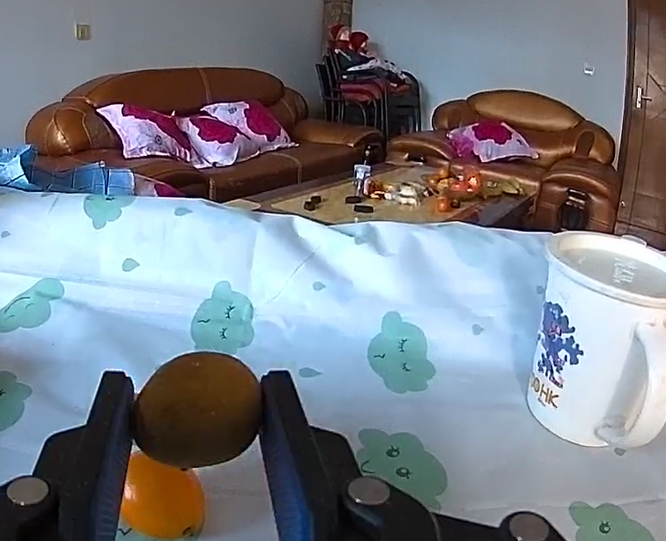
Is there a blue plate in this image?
no
The small fruit located at (199, 409) vs point (574, 274): is the first one nearer the camera?
yes
Find the depth of point (477, 2). Roughly is fine.
Somewhere near 12 feet.
Find an orange and give the pixel.
(164, 501)
